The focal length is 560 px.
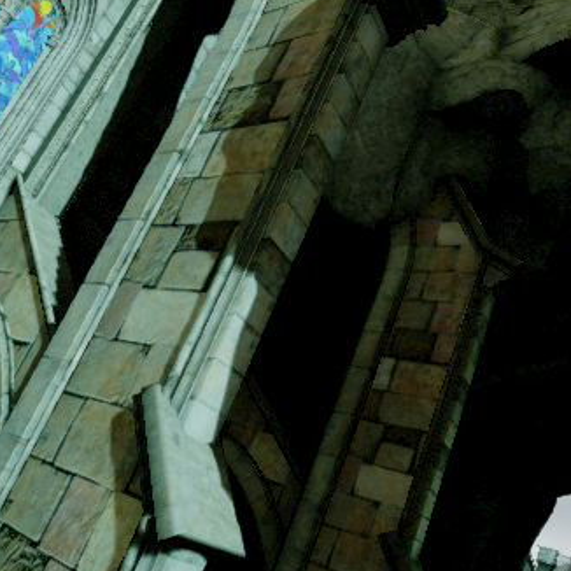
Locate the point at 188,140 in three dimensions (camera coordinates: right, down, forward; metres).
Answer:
(-1.13, -1.62, 6.82)

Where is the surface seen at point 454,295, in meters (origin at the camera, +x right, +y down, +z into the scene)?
(3.25, 0.25, 10.82)

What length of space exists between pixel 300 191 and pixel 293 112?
83cm

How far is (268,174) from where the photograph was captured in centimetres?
566

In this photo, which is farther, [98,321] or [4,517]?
[98,321]

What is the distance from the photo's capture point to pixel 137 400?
485 centimetres

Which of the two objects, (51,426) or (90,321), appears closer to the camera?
(51,426)

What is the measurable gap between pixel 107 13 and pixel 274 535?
9688 mm

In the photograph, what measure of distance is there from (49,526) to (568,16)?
45.6 ft

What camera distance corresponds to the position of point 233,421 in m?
11.9

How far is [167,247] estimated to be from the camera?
5.99 meters

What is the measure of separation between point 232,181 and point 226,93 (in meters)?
1.60

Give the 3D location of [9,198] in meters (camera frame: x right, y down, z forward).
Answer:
(-4.27, -1.27, 8.99)

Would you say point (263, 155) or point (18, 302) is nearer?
point (263, 155)

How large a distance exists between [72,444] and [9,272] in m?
3.53

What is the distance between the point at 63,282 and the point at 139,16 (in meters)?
5.56

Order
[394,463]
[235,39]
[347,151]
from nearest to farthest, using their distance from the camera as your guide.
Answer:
[235,39]
[394,463]
[347,151]

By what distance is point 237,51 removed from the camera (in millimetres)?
7385

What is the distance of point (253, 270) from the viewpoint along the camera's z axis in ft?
17.4

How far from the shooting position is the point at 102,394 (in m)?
5.21

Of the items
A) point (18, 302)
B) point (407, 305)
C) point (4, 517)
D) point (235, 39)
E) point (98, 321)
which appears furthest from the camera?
point (407, 305)

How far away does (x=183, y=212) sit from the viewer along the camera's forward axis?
6194 mm

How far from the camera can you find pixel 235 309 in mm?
5121
